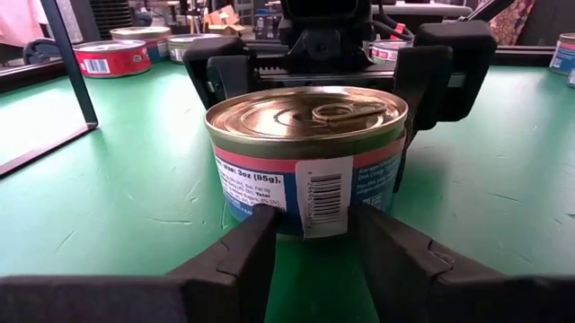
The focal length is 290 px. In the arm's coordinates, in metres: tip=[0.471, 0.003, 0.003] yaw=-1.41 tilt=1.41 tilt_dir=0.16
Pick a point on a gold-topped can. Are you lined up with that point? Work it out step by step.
Gold-topped can: at (308, 140)
Spot straight below the gripper: (316, 214)
Offset right in the image: about -0.004 m
Offset up in the image: about -0.002 m
Image right, in the arm's axes = (cos(yaw), sin(yaw)) = (cos(-1.41), sin(-1.41)) = (0.160, -0.987)
Image up, in the arm's axes = (-sin(yaw), cos(yaw)) = (0.987, 0.160)
Move = offset right * image right + offset up * image up = -0.004 * (0.160, -0.987) + (-0.002) * (0.987, 0.160) = (-0.003, 0.004) m
New position = tip + move = (0.471, 0.003) + (-0.003, 0.004) = (0.468, 0.007) m
Distance to move = sqrt((-0.003)^2 + 0.004^2) = 0.005 m
Lined up (within 0.02 m)? 0.005 < 0.02, so yes
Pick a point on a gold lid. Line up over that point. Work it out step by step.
Gold lid: at (304, 113)
Spot straight below the gripper: (316, 214)
Offset right in the image: about -0.004 m
Offset up in the image: about 0.035 m
Image right, in the arm's axes = (cos(yaw), sin(yaw)) = (cos(-1.41), sin(-1.41)) = (0.160, -0.987)
Image up, in the arm's axes = (-sin(yaw), cos(yaw)) = (0.987, 0.160)
Move = offset right * image right + offset up * image up = -0.004 * (0.160, -0.987) + 0.035 * (0.987, 0.160) = (0.034, 0.010) m
New position = tip + move = (0.471, 0.003) + (0.034, 0.010) = (0.505, 0.013) m
Distance to move = sqrt(0.034^2 + 0.010^2) = 0.035 m
Lined up to begin with (within 0.02 m)? 0.035 >= 0.02, so no
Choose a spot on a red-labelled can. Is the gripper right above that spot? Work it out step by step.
Red-labelled can: at (110, 58)
Spot straight below the gripper: (316, 214)
Offset right in the image: about -0.266 m
Offset up in the image: about 0.340 m
Image right, in the arm's axes = (cos(yaw), sin(yaw)) = (cos(-1.41), sin(-1.41)) = (0.160, -0.987)
Image up, in the arm's axes = (-sin(yaw), cos(yaw)) = (0.987, 0.160)
Move = offset right * image right + offset up * image up = -0.266 * (0.160, -0.987) + 0.340 * (0.987, 0.160) = (0.293, 0.317) m
New position = tip + move = (0.471, 0.003) + (0.293, 0.317) = (0.764, 0.320) m
Distance to move = sqrt(0.293^2 + 0.317^2) = 0.432 m
Lined up (within 0.02 m)? 0.432 >= 0.02, so no
